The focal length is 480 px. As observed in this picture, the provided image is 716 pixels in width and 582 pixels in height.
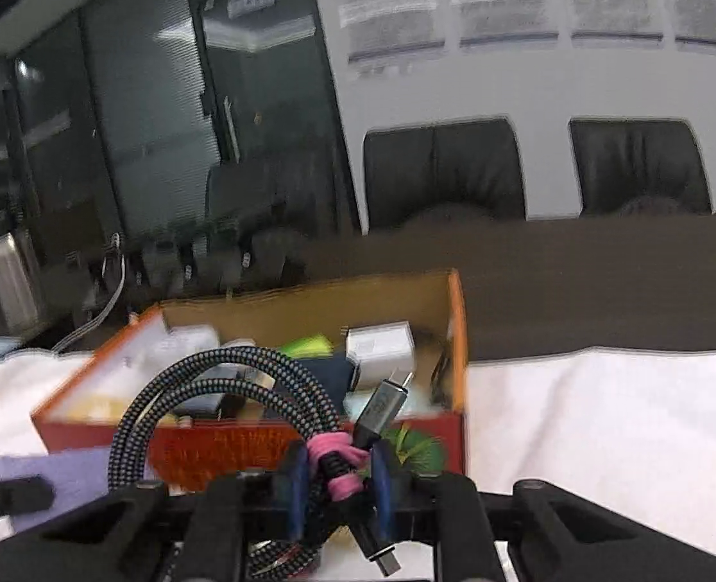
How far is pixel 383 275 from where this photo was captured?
702 mm

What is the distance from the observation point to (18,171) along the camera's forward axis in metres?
3.488

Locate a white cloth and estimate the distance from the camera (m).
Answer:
(659, 439), 0.264 m

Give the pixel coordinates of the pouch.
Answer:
(70, 479)

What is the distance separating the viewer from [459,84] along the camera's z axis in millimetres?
2567

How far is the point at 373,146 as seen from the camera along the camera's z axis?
141.1 cm

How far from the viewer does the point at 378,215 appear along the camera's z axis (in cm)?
143.3

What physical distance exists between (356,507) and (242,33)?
3.306 metres

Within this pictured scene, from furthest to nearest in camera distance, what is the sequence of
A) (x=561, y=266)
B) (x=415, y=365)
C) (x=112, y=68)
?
(x=112, y=68), (x=561, y=266), (x=415, y=365)

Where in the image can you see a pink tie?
[345,487]

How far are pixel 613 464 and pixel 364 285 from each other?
0.275 meters

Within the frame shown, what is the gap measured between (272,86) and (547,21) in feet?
5.758

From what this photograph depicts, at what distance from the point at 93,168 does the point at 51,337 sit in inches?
136.05

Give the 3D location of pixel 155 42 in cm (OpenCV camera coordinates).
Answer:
(-144.7, -186.2, 293.2)

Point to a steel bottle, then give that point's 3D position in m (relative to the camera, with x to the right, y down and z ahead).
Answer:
[8, 285], at (-0.756, -0.031, 0.836)

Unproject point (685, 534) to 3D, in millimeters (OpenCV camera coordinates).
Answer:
(182, 127, 190)

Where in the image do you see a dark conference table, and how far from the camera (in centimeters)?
(628, 285), 52.4 centimeters

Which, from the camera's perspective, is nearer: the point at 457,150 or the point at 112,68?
the point at 457,150

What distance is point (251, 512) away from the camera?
8.4 cm

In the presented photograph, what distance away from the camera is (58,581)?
0.046 m

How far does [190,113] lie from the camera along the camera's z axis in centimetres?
308.1

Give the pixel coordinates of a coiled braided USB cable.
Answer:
[313,392]

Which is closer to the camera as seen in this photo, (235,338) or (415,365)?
(415,365)
